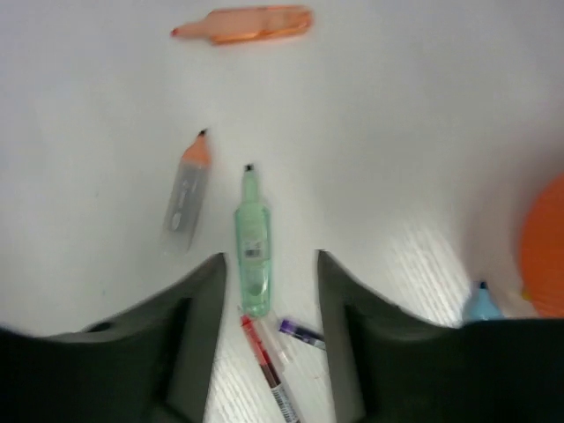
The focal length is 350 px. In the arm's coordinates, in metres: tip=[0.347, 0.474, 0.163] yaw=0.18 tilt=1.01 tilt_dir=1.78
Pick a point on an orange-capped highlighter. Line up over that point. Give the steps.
Orange-capped highlighter: at (265, 22)
Going straight down, the gripper lands at: (284, 260)
Error right in the picture ≈ -0.013 m
Error up in the picture ≈ 0.188 m
Picture right, in the arm's axes = (cos(yaw), sin(yaw)) = (cos(0.18), sin(0.18)) = (0.984, 0.179)
Picture up, in the arm's axes = (-sin(yaw), cos(yaw)) = (-0.179, 0.984)
Move = error right × picture right + error up × picture up = -0.013 × (0.984, 0.179) + 0.188 × (-0.179, 0.984) = (-0.046, 0.183) m
Target = tip + move = (0.347, 0.474) + (-0.046, 0.183) = (0.301, 0.657) m
Distance to move = √((-0.046)² + 0.183²) = 0.189 m
Lined up already (within 0.02 m)? 0.189 ≥ 0.02, so no
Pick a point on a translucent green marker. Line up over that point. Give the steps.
Translucent green marker: at (251, 215)
Going straight down, the gripper lands at: (284, 260)
Error right in the picture ≈ -0.025 m
Error up in the picture ≈ 0.035 m
Picture right, in the arm's axes = (cos(yaw), sin(yaw)) = (cos(0.18), sin(0.18)) = (0.984, 0.179)
Picture up, in the arm's axes = (-sin(yaw), cos(yaw)) = (-0.179, 0.984)
Move = error right × picture right + error up × picture up = -0.025 × (0.984, 0.179) + 0.035 × (-0.179, 0.984) = (-0.031, 0.030) m
Target = tip + move = (0.347, 0.474) + (-0.031, 0.030) = (0.316, 0.504) m
Distance to move = √((-0.031)² + 0.030²) = 0.043 m
Lined up already (within 0.02 m)? 0.043 ≥ 0.02, so no
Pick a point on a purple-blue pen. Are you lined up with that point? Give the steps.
Purple-blue pen: at (288, 328)
Going straight down, the gripper lands at: (284, 260)
Error right in the picture ≈ 0.002 m
Error up in the picture ≈ -0.051 m
Picture right, in the arm's axes = (cos(yaw), sin(yaw)) = (cos(0.18), sin(0.18)) = (0.984, 0.179)
Picture up, in the arm's axes = (-sin(yaw), cos(yaw)) = (-0.179, 0.984)
Move = error right × picture right + error up × picture up = 0.002 × (0.984, 0.179) + (-0.051) × (-0.179, 0.984) = (0.011, -0.050) m
Target = tip + move = (0.347, 0.474) + (0.011, -0.050) = (0.358, 0.424) m
Distance to move = √(0.011² + (-0.050)²) = 0.051 m
Lined up (within 0.02 m)? 0.051 ≥ 0.02, so no
